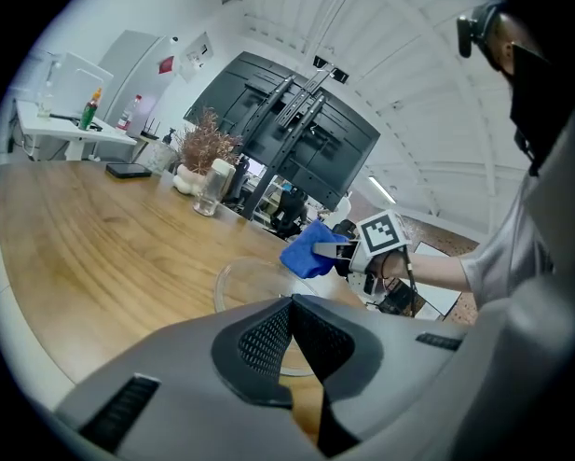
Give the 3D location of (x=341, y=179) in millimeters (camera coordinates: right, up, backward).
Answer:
(345, 326, -838)

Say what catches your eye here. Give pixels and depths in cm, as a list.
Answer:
- cloth (308, 253): 33.0 cm
- plate (244, 277): 24.8 cm

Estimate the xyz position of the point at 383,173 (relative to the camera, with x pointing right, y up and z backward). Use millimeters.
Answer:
(2577, 1548, -3197)

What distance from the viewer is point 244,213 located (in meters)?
0.724

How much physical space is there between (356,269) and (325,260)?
8.9 cm

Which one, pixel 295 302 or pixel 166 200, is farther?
pixel 166 200

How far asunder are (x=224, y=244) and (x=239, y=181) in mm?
1726

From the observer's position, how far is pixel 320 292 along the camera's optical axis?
375mm

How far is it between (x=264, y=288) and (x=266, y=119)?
86.4cm

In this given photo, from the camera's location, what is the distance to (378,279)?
0.786 ft

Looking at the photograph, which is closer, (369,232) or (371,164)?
(369,232)

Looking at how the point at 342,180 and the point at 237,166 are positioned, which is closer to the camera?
the point at 342,180

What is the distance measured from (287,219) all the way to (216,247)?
2.248 metres

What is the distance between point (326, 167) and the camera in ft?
2.648

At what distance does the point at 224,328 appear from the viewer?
0.203 ft

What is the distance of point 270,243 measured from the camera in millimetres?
501

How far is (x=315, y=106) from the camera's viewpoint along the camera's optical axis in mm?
600

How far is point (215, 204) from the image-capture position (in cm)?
38.6
